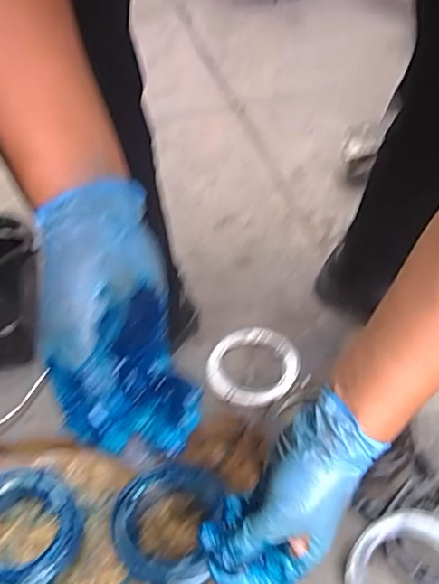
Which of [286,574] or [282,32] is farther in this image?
[282,32]

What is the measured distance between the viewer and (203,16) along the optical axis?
58.87 inches

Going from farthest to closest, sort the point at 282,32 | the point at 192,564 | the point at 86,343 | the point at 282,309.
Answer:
the point at 282,32, the point at 282,309, the point at 192,564, the point at 86,343

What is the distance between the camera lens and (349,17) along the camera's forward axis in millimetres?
1448

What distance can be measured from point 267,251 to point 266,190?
17.0 centimetres

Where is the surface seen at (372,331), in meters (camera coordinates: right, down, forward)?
(0.103, 0.028, 0.367)

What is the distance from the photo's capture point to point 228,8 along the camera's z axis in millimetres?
1494

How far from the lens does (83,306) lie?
0.282 metres

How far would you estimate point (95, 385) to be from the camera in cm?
28.1

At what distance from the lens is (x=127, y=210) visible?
307mm

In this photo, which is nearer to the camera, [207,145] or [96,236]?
[96,236]

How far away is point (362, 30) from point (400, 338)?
1.282 m

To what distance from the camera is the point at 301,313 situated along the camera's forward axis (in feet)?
2.738

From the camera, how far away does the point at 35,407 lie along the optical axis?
715 mm

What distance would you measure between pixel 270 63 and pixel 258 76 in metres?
0.060

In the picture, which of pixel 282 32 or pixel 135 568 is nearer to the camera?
pixel 135 568

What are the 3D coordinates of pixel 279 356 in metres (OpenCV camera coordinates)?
(0.086, 0.094, 0.772)

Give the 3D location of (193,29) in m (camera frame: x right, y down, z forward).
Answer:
(-0.070, -0.657, 1.474)

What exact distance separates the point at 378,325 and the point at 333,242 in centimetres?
58.6

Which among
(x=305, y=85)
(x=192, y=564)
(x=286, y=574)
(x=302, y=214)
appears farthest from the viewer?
(x=305, y=85)

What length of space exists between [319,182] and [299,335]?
1.164 ft

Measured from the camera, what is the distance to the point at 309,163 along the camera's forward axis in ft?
3.500

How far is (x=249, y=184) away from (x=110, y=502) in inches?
25.68
